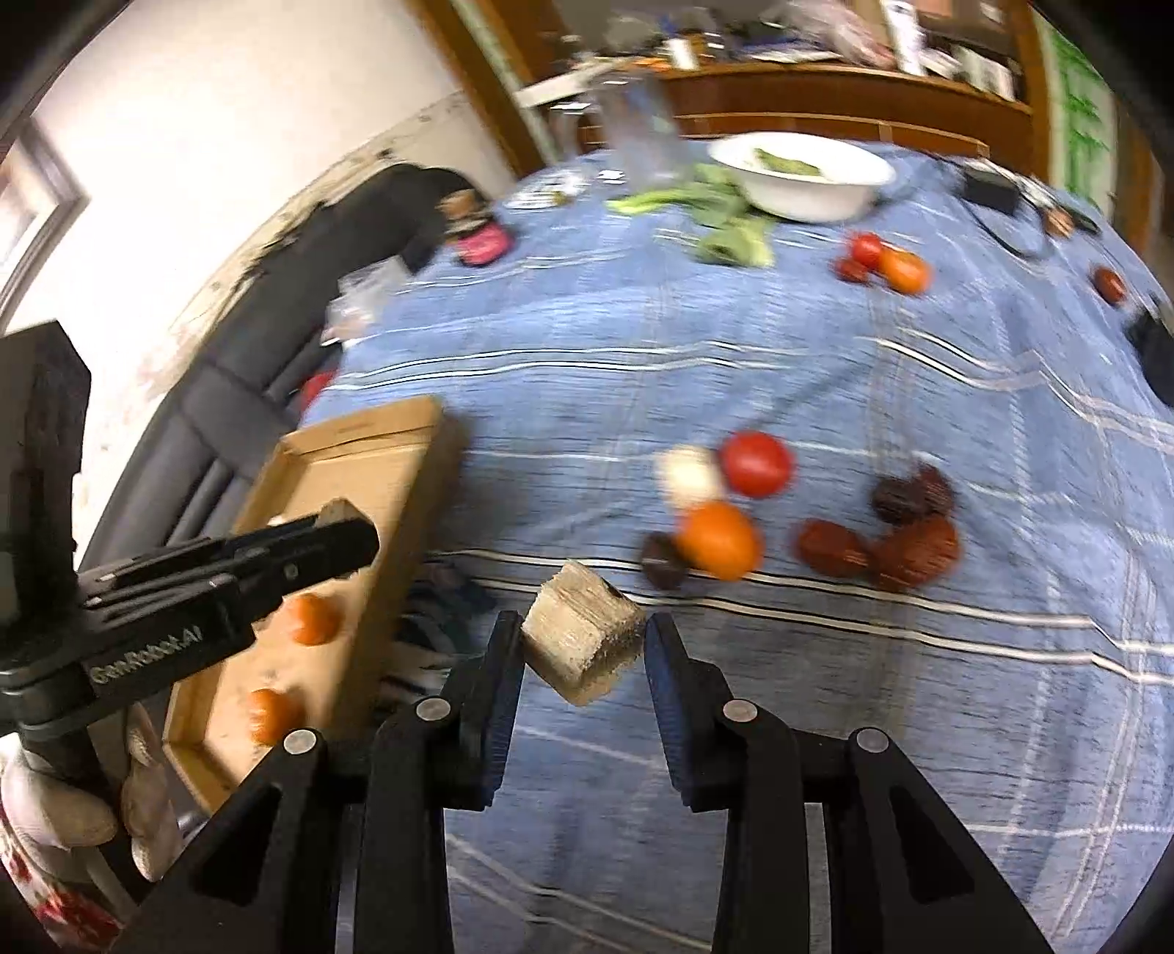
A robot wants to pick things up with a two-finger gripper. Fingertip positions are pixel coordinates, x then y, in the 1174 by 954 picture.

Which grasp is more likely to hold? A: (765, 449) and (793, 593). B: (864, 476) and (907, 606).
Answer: B

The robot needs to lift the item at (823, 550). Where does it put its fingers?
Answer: [[859, 467], [906, 618]]

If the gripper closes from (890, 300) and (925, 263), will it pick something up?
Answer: Yes

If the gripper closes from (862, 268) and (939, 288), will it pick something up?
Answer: No

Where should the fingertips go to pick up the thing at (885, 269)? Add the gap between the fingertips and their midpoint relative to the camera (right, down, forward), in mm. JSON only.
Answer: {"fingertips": [[852, 293], [940, 274]], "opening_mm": 83, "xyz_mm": [211, -148, 214]}

